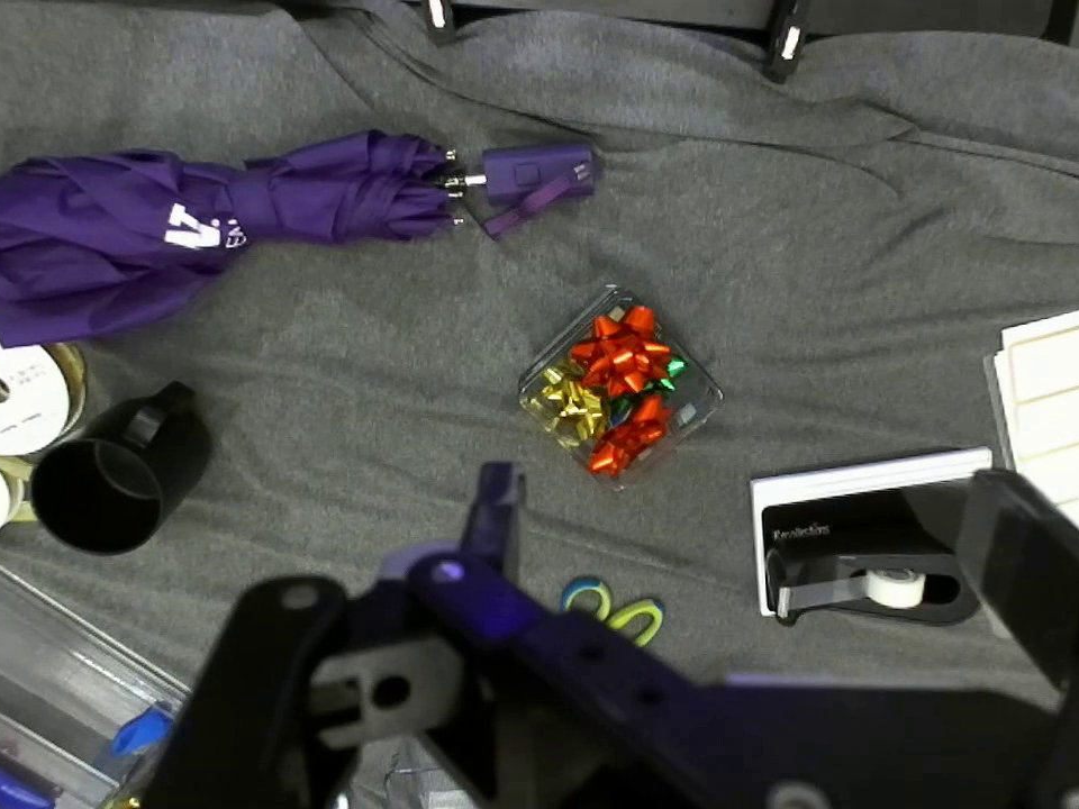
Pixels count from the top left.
[INFO] the cup @ (111, 481) - width: 82 mm
[INFO] Euclidean distance the purple umbrella @ (91, 239) to the cup @ (111, 481): 186 mm
[INFO] the purple umbrella z-depth: 499 mm
